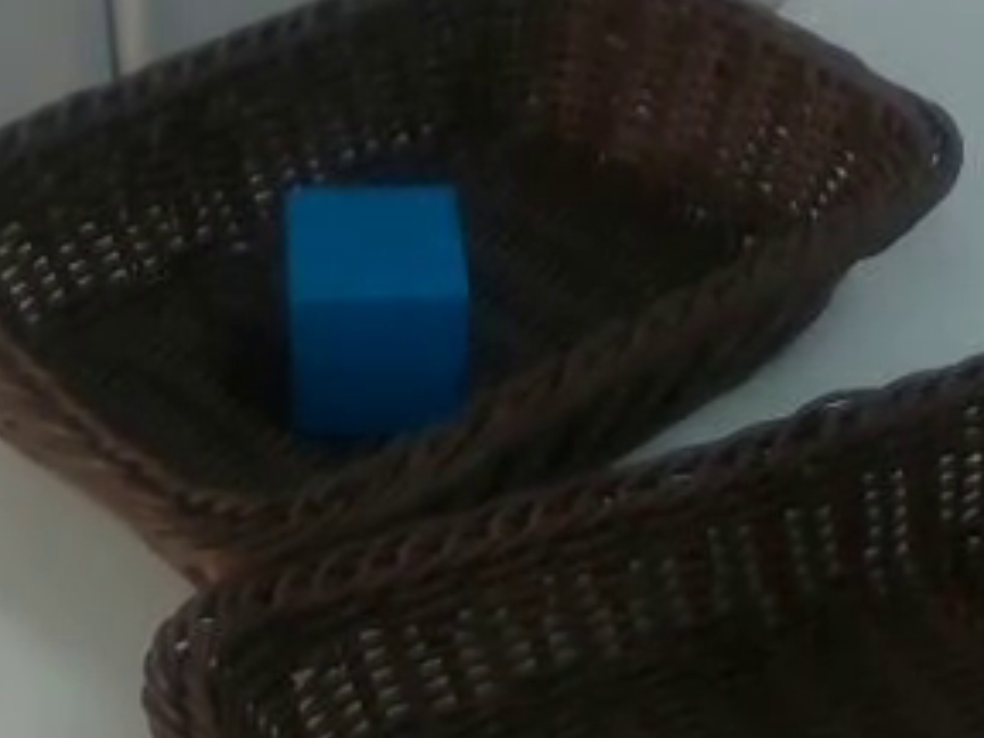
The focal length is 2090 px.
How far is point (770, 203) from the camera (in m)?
0.67
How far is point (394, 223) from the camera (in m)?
0.59
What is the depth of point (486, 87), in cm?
71.0
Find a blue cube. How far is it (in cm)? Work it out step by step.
Pixel: (370, 251)
Opposite edges: (288, 312), (466, 312)
Span in the image = 466 - 288 = 178 px
Real span ≈ 4.8 cm
Distance = focal length · real span / span in the image = 2090 · 4.8 / 178 = 56.4 cm
